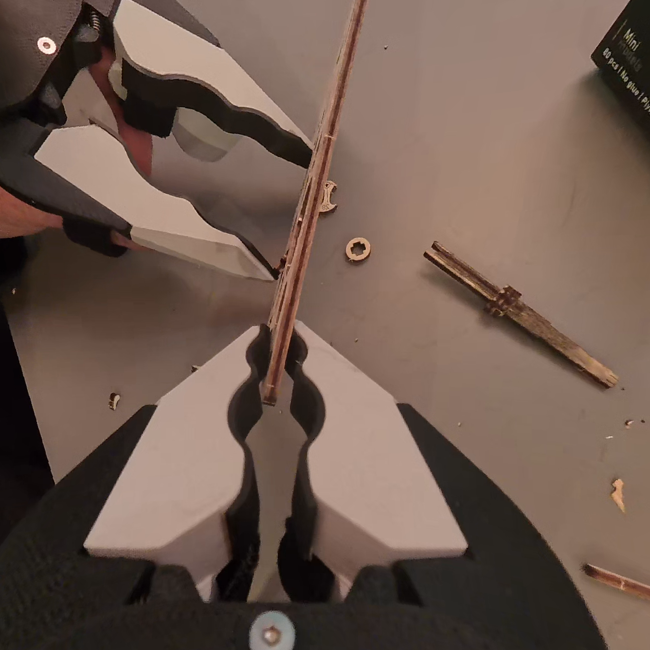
> How far is the wooden axle stick near (517,313) away from pixel (69,442), in m? Return JSON.
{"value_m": 0.245}
> Where along the depth axis is the wooden axle stick near (517,313), counting from the camera, in m? Return JSON.
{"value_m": 0.178}
> Estimate how far from the lens pixel (292,51) is. Use m. Return JSON.
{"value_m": 0.252}
